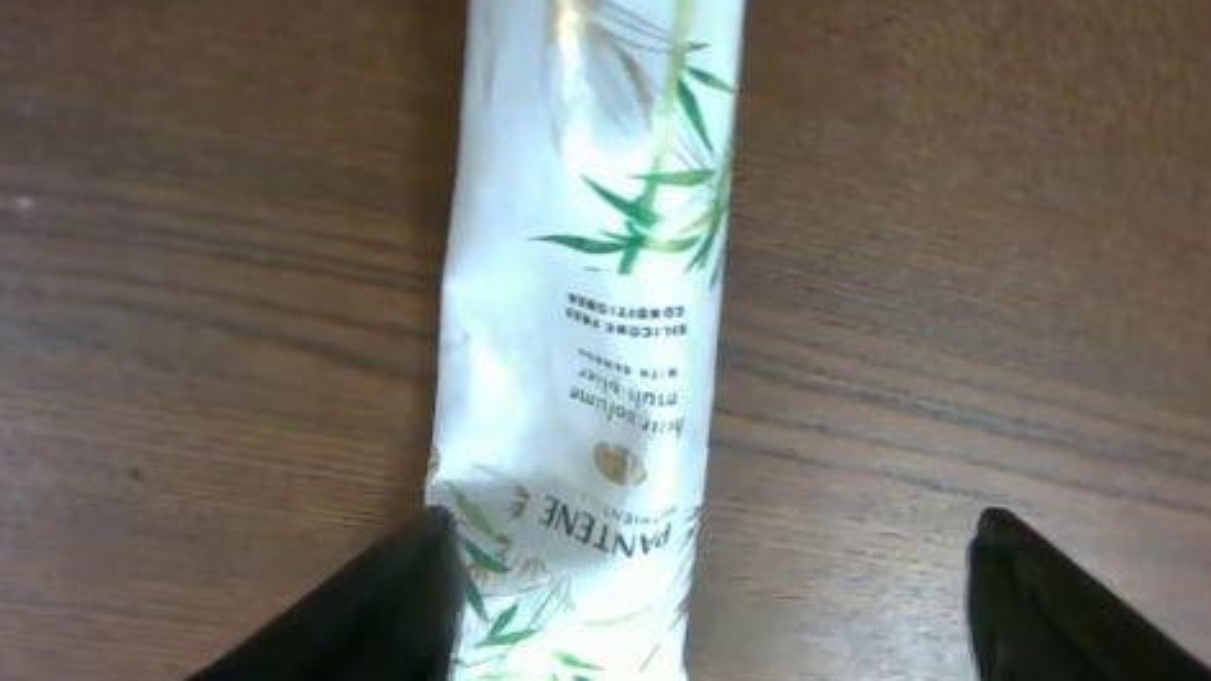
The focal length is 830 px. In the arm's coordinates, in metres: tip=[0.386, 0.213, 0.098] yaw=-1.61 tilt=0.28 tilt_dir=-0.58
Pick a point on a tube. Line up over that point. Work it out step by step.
Tube: at (595, 165)
Spot straight below the gripper: (656, 377)
Offset right in the image ~ -0.011 m
Offset up in the image ~ 0.040 m
Image right, in the arm's axes = (cos(yaw), sin(yaw)) = (cos(-1.61), sin(-1.61)) = (-0.039, -0.999)
Image up, in the arm's axes = (-sin(yaw), cos(yaw)) = (0.999, -0.039)
Move = offset right * image right + offset up * image up = -0.011 * (-0.039, -0.999) + 0.040 * (0.999, -0.039) = (0.040, 0.009) m
Goal = tip + move = (0.386, 0.213) + (0.040, 0.009) = (0.426, 0.222) m
Length of the move = sqrt(0.040**2 + 0.009**2) = 0.041 m
Already lined up (within 0.02 m)? 0.041 >= 0.02, so no
